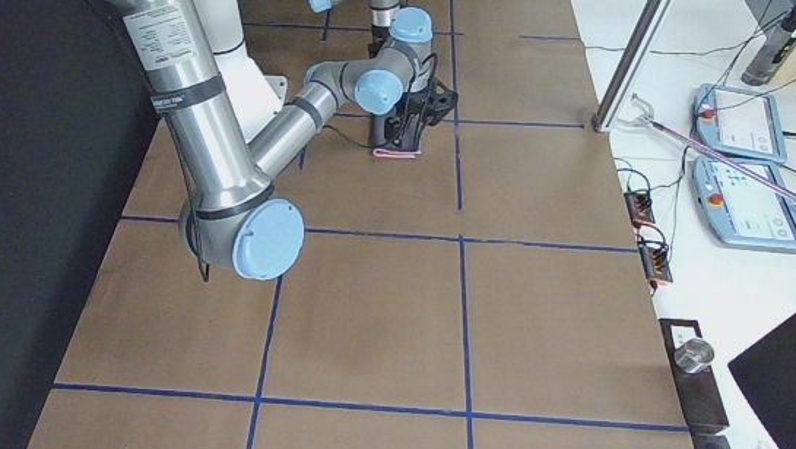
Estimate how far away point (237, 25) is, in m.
1.25
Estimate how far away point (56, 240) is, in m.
1.18
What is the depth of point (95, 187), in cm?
133.8
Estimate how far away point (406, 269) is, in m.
1.19
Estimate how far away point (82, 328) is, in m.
1.11
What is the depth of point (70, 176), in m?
1.20
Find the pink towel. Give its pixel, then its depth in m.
(380, 152), 1.378 m
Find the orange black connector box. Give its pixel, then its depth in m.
(638, 204), 1.381 m
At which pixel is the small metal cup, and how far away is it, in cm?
(693, 356), 107.8 cm
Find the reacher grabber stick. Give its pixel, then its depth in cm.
(647, 119), 159.4 cm
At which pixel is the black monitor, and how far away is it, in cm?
(782, 378), 89.0 cm
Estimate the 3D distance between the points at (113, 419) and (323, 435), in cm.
39.4
